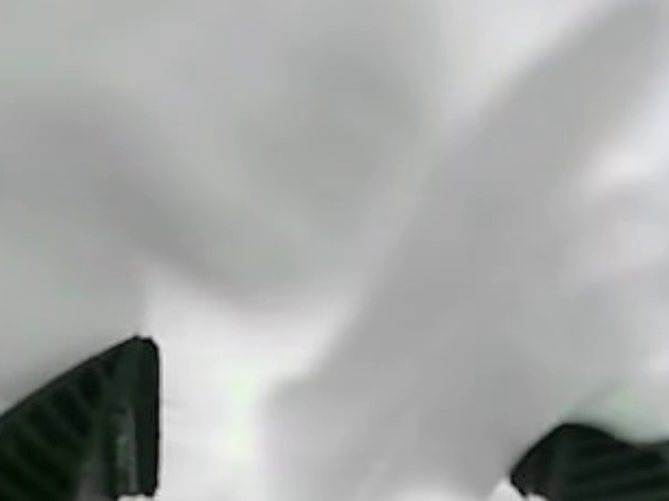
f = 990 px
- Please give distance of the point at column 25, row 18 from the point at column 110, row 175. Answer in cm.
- 2.6 cm
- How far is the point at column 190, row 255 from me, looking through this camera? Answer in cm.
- Around 14.9 cm.
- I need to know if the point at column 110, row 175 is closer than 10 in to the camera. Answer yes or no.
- Yes
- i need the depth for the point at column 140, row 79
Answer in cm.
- 14.2 cm.
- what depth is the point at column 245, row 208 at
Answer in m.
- It's 0.147 m away.
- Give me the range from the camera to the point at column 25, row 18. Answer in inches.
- The point at column 25, row 18 sits about 5.5 in away.
